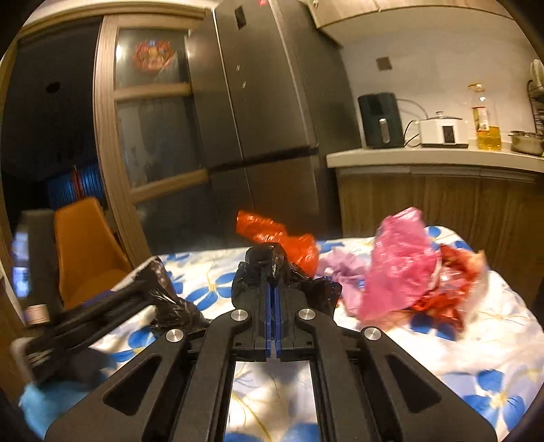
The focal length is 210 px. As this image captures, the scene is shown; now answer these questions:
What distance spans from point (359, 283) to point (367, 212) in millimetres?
635

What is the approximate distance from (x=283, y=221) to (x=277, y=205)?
0.256 feet

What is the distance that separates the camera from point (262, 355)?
0.228 ft

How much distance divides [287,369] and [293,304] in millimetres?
122

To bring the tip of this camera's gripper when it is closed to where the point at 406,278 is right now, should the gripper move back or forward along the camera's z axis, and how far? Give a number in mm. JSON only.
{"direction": "forward", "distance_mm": 42}

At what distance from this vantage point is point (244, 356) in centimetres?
7.0

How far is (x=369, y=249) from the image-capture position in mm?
373

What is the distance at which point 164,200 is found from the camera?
108.9 cm

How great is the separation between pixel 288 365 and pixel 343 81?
4.475 feet

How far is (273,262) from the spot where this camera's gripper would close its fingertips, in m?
0.012

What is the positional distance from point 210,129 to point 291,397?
1.190 m

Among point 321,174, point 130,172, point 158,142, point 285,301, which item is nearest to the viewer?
point 285,301

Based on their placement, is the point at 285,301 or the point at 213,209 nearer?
the point at 285,301

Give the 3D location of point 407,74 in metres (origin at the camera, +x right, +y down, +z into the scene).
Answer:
(0.812, -0.878, 0.815)

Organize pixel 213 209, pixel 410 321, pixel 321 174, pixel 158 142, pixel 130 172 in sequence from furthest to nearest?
pixel 213 209, pixel 158 142, pixel 130 172, pixel 321 174, pixel 410 321

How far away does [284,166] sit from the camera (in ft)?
2.738

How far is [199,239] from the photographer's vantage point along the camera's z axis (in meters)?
1.293

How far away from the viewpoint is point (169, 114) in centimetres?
106.0

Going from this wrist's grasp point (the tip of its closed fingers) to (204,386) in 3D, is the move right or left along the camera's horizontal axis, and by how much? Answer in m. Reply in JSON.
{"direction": "left", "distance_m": 0.021}

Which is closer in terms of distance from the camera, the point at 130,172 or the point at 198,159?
the point at 130,172

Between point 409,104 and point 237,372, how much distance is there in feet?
4.547

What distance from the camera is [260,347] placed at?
0.069 m

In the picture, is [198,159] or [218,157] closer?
[218,157]

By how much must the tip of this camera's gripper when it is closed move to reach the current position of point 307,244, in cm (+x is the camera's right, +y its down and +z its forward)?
(4.5, -0.9, 13.0)

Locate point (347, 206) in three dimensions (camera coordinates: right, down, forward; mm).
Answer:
(330, -68, 863)

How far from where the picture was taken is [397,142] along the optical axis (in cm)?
85.9

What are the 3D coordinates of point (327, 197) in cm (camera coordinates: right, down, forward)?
(23.6, -10.1, 84.0)
